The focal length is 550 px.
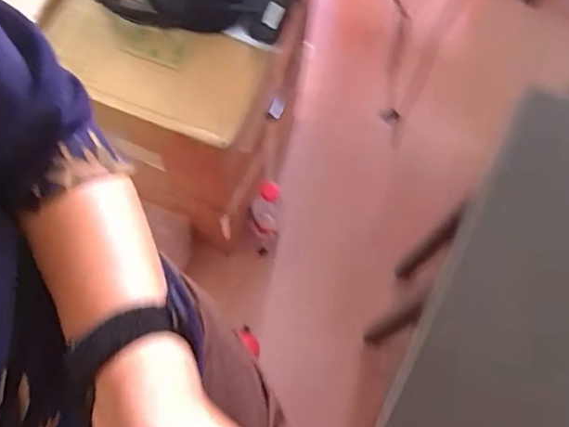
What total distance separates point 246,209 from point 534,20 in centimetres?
79.7

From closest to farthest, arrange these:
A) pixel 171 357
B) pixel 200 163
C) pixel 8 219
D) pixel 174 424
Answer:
pixel 174 424, pixel 171 357, pixel 8 219, pixel 200 163

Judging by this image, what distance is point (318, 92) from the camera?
116.5 cm

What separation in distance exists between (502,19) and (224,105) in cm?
93.1

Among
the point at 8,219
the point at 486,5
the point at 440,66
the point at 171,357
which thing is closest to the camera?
the point at 171,357

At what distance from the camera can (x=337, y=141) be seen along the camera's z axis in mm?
1164

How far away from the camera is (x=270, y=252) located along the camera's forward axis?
1.084 metres

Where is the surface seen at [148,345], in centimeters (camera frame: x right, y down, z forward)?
(-5.6, 5.4, 22.1)

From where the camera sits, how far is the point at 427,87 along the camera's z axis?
3.522 ft

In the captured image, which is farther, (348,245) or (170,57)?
(348,245)

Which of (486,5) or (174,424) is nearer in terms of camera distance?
(174,424)

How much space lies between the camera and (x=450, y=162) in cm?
107.8

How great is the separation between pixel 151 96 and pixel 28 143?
1.302 ft

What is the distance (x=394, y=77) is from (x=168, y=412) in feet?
3.260

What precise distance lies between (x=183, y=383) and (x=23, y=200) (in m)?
0.144

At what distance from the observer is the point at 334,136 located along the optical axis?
1.165 m

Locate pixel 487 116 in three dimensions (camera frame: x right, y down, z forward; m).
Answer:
(0.365, -0.178, 1.038)

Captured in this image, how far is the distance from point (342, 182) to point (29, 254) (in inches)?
36.06

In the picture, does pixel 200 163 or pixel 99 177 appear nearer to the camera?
pixel 99 177

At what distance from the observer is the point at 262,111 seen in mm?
678

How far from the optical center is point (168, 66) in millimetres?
677

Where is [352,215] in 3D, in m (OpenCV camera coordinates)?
(0.135, 0.004, 1.148)

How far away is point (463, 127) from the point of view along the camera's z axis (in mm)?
1058
